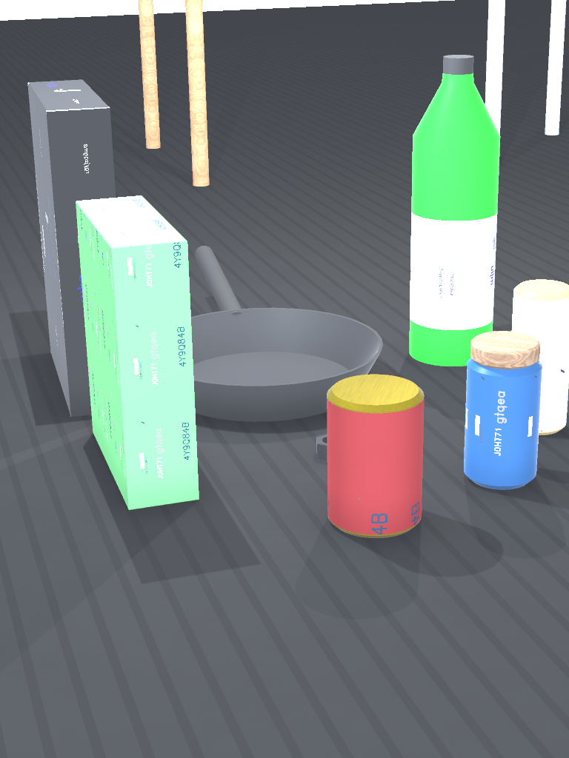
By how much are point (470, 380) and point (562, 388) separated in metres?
0.15

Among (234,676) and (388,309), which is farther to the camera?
(388,309)

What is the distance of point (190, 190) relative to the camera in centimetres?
219.1

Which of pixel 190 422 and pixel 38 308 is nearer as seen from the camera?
pixel 190 422

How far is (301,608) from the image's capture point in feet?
2.96

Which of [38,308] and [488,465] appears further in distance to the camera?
[38,308]

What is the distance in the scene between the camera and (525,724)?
2.537ft

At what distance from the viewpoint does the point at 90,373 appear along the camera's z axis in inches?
46.28

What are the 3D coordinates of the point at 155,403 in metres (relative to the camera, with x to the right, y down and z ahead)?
(-0.102, 0.020, 1.029)

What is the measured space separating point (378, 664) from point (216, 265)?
2.458 feet

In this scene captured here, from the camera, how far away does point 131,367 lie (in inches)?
39.85

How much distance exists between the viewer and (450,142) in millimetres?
1278

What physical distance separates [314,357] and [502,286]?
36.1 cm

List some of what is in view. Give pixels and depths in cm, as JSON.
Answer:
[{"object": "pan", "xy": [271, 355], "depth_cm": 138.7}, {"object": "box", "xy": [61, 183], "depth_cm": 116.6}]

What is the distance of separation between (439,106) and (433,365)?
0.873 feet

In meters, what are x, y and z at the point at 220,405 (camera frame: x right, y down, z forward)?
(-0.060, 0.025, 1.216)

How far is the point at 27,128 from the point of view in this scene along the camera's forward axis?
2.81 meters

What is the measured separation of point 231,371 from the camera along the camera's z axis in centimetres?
134.4
